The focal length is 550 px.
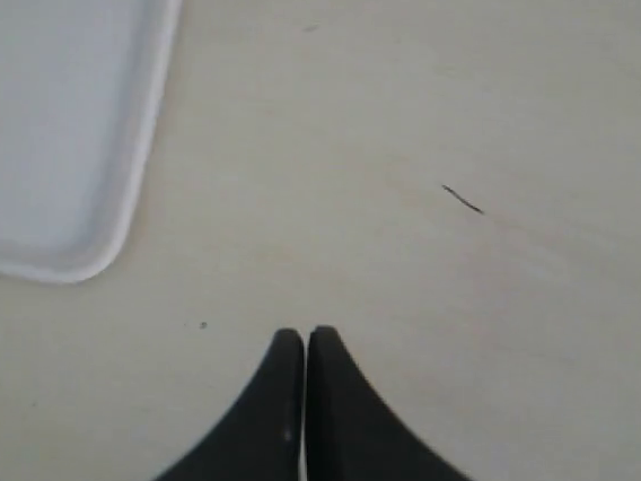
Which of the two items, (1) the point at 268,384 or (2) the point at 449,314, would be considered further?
(2) the point at 449,314

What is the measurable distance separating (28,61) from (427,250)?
260 mm

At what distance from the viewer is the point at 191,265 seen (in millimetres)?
287

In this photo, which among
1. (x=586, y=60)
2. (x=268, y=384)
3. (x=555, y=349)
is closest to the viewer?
(x=268, y=384)

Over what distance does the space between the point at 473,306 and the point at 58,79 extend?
26.6 centimetres

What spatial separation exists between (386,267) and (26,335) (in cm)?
18.7

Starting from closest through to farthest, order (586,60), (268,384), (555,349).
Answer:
(268,384) < (555,349) < (586,60)

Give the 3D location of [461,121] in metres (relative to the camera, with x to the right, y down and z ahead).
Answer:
(0.073, -0.062, 0.291)

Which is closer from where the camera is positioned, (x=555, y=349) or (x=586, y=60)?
(x=555, y=349)

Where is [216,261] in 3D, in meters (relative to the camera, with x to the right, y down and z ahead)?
(-0.054, 0.011, 0.286)

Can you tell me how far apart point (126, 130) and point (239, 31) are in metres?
0.087

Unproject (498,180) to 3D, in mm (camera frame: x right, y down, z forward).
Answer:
(89, -30, 281)

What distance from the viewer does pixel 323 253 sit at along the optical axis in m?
0.281

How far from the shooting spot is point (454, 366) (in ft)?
0.857

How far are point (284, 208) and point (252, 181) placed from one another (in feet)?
0.079

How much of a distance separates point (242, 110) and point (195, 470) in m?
0.261

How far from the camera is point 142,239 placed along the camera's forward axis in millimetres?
294

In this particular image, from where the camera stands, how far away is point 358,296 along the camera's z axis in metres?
0.274

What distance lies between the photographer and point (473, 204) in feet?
0.915

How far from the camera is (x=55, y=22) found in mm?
337

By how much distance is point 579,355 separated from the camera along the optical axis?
0.257 m

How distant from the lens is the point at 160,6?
0.329 meters

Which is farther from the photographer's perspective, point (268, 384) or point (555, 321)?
point (555, 321)
